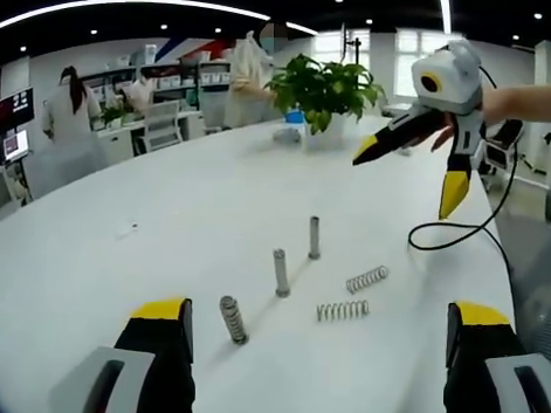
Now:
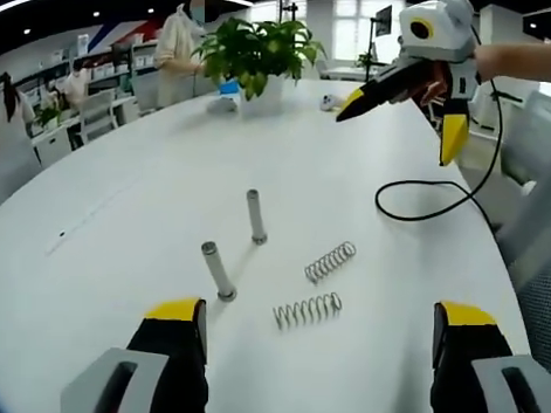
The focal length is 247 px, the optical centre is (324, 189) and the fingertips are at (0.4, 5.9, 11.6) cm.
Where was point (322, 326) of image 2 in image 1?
[352, 324]
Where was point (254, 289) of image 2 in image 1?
[304, 291]
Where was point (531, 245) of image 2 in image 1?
[539, 286]
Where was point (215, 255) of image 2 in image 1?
[282, 260]
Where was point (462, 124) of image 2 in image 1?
[463, 180]
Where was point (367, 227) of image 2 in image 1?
[400, 257]
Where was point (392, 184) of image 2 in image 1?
[427, 224]
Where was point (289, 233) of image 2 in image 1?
[338, 254]
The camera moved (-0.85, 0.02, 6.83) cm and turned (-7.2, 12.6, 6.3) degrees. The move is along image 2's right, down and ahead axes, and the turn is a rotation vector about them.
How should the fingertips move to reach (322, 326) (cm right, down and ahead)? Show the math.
Match in image 1: (352, 324)
Lens distortion: significant, but it mostly cancels in the depth
Without the rotation = (352, 324) rotated by (7.2, -12.6, -6.3) degrees = (310, 285)
Shift in y = 285 - 326 = -41 px
Pixels from centre = 285 - 189 = 96 px
Depth = (focal length * move down - pixels from centre * move ahead) / shift = (247 * 0.02 - 96 * 6.83) / (-41) = (4.94 - 655.68) / (-41) = -650.74 / (-41) = 15.9 cm
Right of the camera: about -0.2 cm
Down from the camera: about 9.8 cm
From the fingertips = (right, down, depth) - fingertips = (-0.2, 9.8, 15.9) - (0.4, 5.9, 11.6) = (-0.6, 3.9, 4.3) cm
Between the fingers? no
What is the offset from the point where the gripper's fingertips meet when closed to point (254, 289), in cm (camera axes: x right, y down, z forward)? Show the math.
Match in image 1: (304, 291)
Lens distortion: small
Without the rotation = (304, 291) rotated by (7.2, -12.6, -6.3) degrees = (259, 264)
Shift in y = 264 - 289 = -25 px
Pixels from centre = 264 - 189 = 75 px
Depth = (focal length * move down - pixels from centre * move ahead) / shift = (247 * 0.02 - 75 * 6.83) / (-25) = (4.94 - 512.25) / (-25) = -507.31 / (-25) = 20.3 cm
Right of the camera: about -6.3 cm
Down from the camera: about 8.9 cm
From the fingertips = (right, down, depth) - fingertips = (-6.3, 8.9, 20.3) - (0.4, 5.9, 11.6) = (-6.7, 3.0, 8.7) cm
Between the fingers? no
